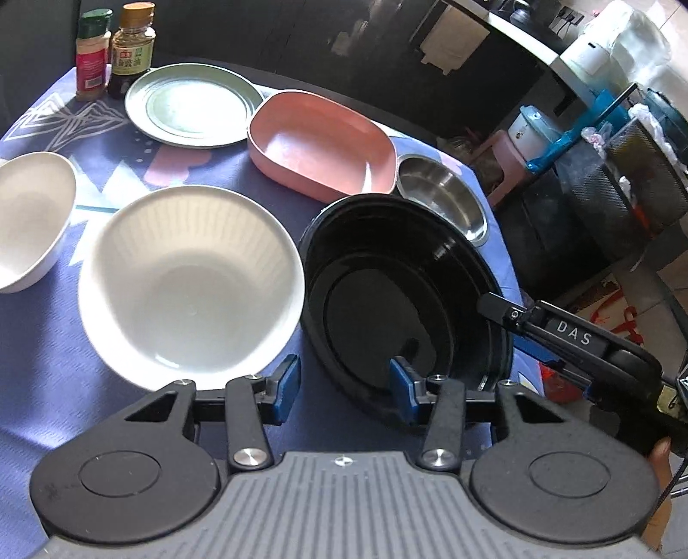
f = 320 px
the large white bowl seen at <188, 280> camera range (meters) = 0.185
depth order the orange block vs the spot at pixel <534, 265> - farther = no orange block in view
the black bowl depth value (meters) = 0.255
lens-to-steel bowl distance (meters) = 0.350
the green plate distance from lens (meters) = 0.261
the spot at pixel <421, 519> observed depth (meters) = 0.043
